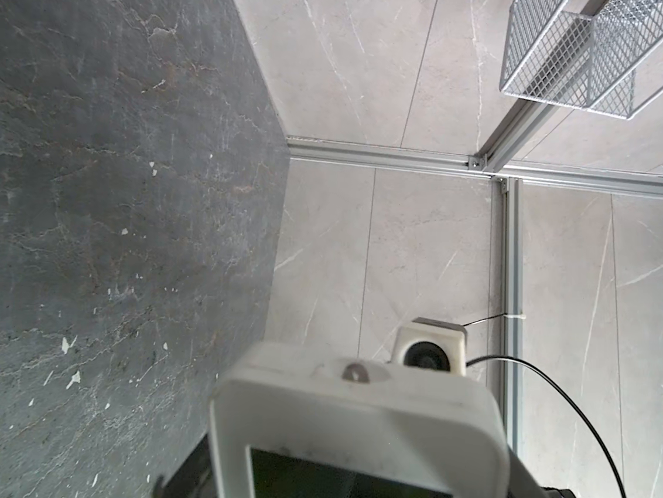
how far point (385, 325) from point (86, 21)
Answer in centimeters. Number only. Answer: 67.8
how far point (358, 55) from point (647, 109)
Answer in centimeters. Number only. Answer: 44.7
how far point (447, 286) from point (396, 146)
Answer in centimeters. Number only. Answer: 29.1
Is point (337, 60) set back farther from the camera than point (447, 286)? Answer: no
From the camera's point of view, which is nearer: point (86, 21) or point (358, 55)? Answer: point (86, 21)
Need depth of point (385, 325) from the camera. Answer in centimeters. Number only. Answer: 79.5
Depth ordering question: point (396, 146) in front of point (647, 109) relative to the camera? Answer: no
